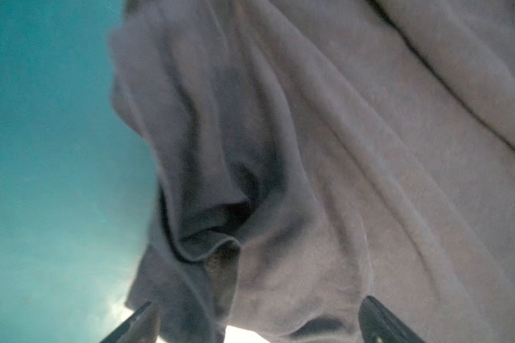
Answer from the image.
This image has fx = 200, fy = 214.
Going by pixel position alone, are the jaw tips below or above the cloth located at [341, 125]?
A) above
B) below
B
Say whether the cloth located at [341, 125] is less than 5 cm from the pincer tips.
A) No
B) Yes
A
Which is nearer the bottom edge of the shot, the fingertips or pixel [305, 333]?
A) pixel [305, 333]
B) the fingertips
A
